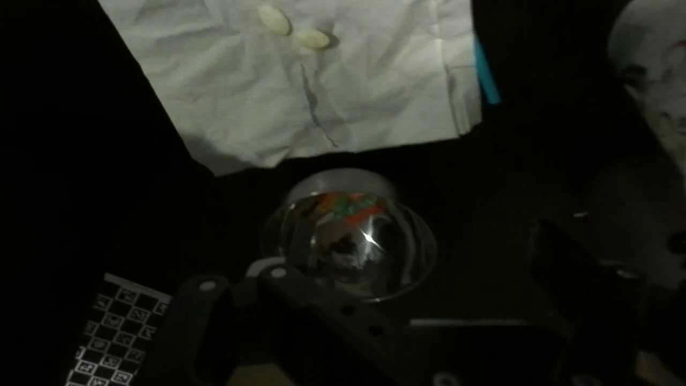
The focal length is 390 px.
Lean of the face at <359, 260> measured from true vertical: 37 deg
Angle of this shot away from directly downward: 42 deg
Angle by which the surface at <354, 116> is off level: 2 deg
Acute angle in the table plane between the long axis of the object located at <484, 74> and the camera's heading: 34 deg
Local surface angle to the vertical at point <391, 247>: 38 deg
